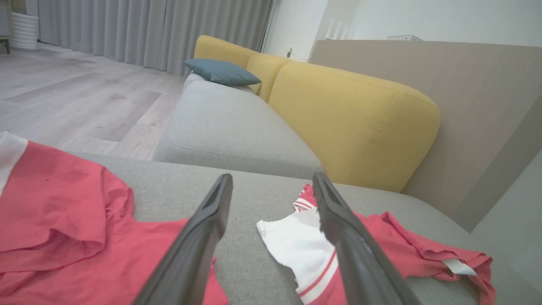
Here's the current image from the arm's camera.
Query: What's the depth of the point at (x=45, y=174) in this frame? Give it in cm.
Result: around 23.2 centimetres
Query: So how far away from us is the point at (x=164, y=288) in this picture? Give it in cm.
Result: around 5.4 centimetres
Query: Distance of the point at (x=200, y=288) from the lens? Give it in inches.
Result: around 2.5 inches
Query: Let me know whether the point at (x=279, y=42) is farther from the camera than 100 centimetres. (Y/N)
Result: Y
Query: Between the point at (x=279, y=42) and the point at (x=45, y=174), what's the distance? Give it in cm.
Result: around 280.8 centimetres
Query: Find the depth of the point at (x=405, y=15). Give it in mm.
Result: around 1251 millimetres
